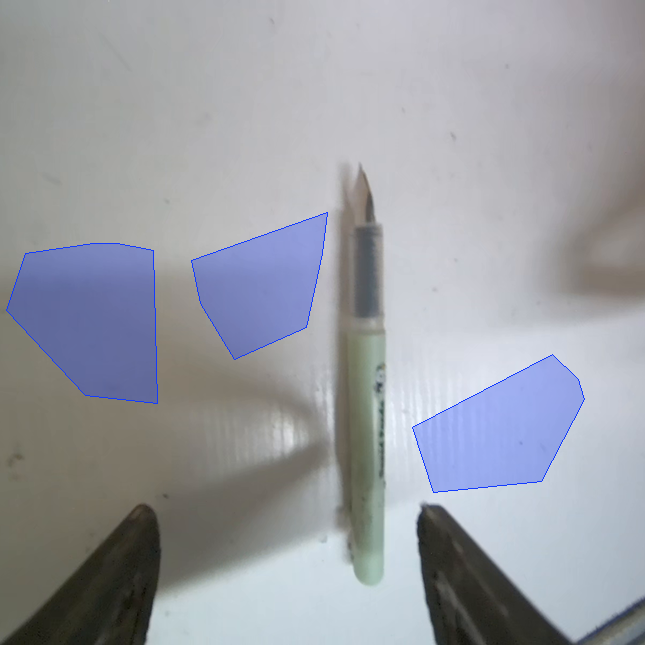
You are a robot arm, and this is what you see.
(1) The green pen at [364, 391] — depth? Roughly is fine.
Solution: 12 cm.
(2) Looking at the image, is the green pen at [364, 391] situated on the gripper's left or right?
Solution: Right.
